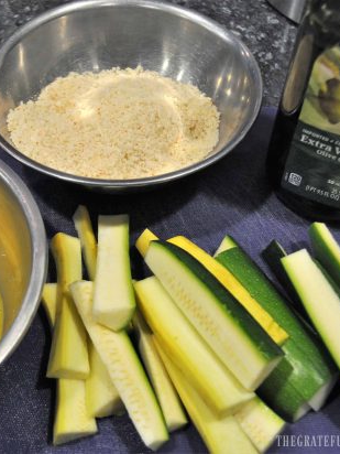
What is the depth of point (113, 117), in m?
0.580
